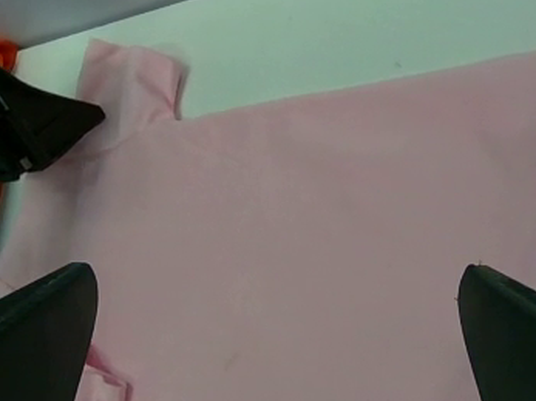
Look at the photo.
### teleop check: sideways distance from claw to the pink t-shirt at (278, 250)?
0.003 m to the right, roughly.

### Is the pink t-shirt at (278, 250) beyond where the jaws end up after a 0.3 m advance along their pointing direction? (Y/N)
N

